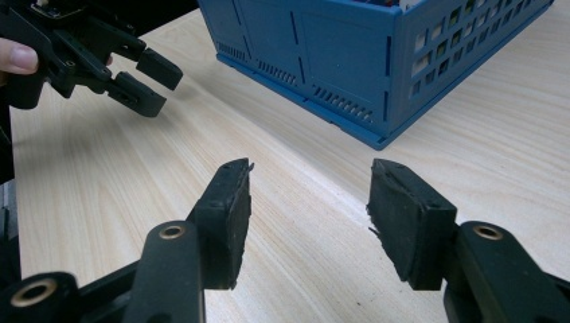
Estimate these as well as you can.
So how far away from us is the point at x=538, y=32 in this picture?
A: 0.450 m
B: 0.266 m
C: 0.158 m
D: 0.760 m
B
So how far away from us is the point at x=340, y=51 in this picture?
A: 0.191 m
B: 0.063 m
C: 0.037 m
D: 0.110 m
A
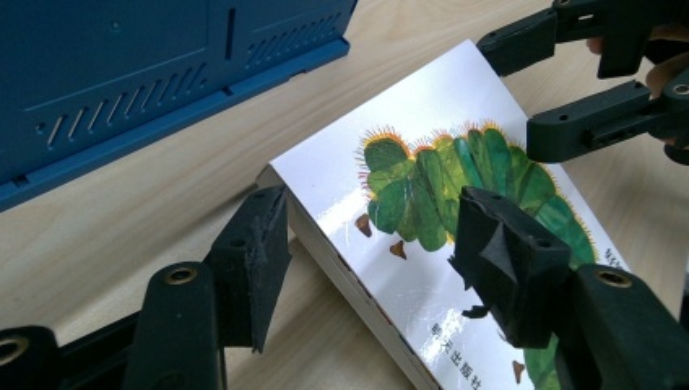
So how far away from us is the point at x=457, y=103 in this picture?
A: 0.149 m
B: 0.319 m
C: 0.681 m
A
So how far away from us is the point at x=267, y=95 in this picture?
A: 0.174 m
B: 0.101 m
A
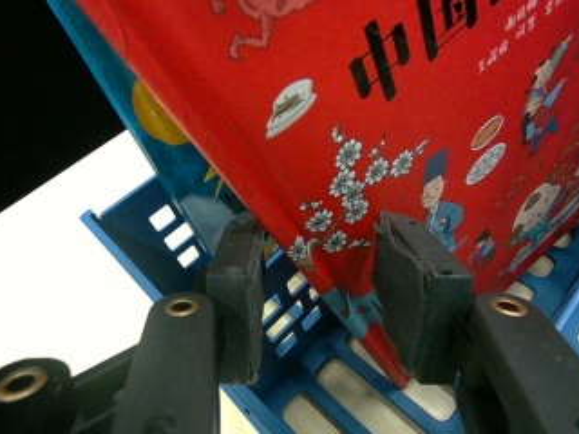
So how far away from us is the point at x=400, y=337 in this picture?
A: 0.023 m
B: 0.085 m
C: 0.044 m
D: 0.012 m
B
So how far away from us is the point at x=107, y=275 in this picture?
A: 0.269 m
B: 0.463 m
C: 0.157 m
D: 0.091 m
A
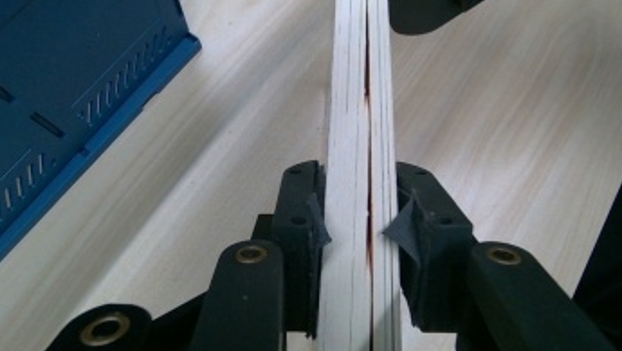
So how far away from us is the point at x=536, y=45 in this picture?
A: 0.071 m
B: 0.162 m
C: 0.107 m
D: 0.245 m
D
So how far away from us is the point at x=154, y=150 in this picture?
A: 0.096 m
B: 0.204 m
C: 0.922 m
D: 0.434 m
B
